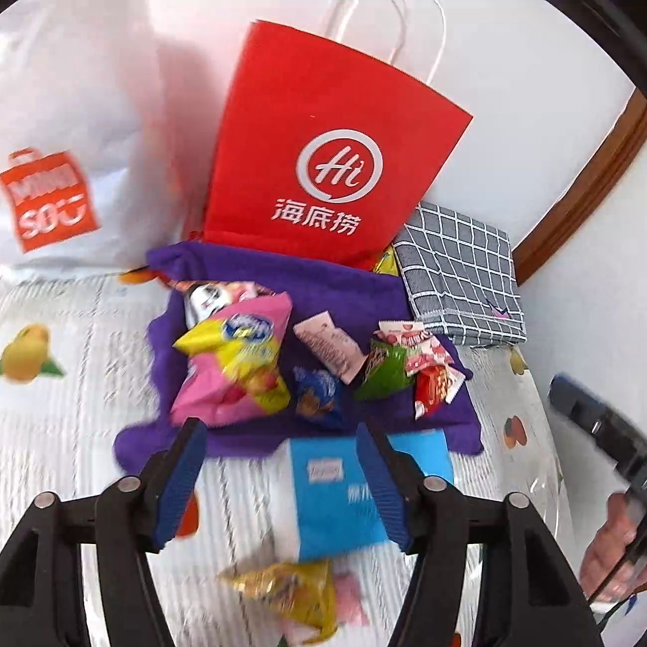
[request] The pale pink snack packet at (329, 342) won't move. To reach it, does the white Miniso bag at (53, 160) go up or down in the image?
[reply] down
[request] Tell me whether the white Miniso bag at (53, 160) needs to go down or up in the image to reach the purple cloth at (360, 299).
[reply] down
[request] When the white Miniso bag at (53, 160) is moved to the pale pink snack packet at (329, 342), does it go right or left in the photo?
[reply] right
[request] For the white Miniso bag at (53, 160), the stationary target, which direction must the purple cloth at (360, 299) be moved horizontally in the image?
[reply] left
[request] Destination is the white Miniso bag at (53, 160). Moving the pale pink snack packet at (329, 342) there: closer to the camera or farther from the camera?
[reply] closer
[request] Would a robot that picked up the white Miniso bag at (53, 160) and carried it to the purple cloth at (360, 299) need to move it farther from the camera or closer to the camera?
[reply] farther
